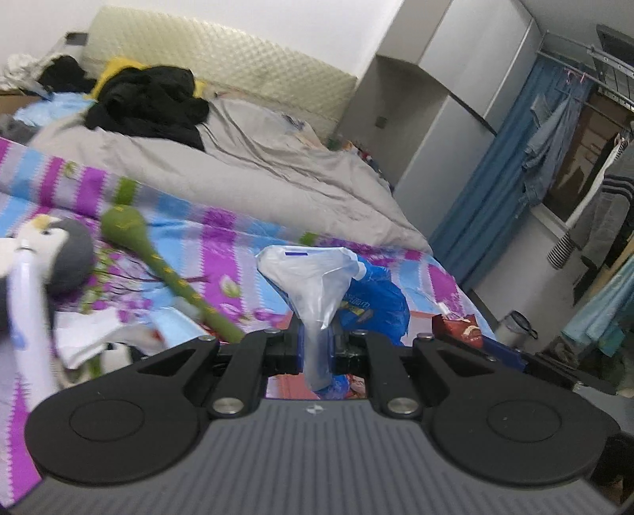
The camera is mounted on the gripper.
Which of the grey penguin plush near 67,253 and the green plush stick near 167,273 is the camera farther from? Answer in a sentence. Checking the grey penguin plush near 67,253 against the green plush stick near 167,273, the farther from the camera turns out to be the green plush stick.
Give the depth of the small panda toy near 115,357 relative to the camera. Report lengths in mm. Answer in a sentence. From the lens, the small panda toy near 115,357 is about 302 millimetres away.
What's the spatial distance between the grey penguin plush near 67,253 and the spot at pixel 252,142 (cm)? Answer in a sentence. The segment joining the grey penguin plush near 67,253 and the spot at pixel 252,142 has a length of 78.2 centimetres.
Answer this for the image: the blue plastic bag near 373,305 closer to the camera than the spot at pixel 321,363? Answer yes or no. No.
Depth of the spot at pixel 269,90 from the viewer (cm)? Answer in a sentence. In this image, the depth of the spot at pixel 269,90 is roughly 169.8 centimetres.
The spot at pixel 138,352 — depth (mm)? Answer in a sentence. From the lens, the spot at pixel 138,352 is about 327 millimetres away.
